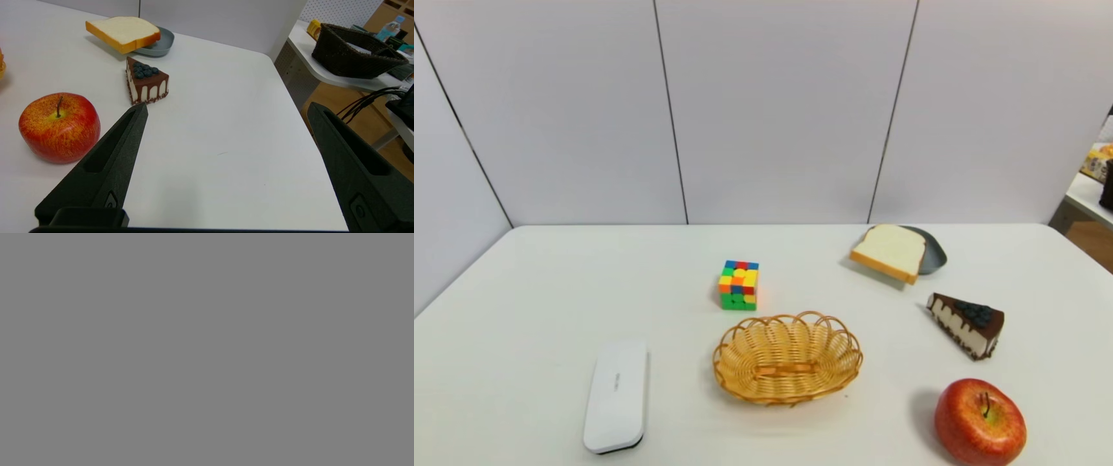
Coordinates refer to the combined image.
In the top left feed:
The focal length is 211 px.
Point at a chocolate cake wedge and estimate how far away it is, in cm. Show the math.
Pixel: (146, 81)
Endpoints: (146, 64), (151, 102)
Size in the image = √((151 - 146)² + (102 - 64)²) = 38 px
True size ≈ 6.6 cm
Depth = focal length × true size / size in the image = 211 × 6.6 / 38 = 36.6 cm
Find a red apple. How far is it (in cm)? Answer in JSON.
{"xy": [58, 126], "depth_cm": 21.9}
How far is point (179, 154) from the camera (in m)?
0.315
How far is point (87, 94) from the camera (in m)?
0.350
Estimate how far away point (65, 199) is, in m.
0.062
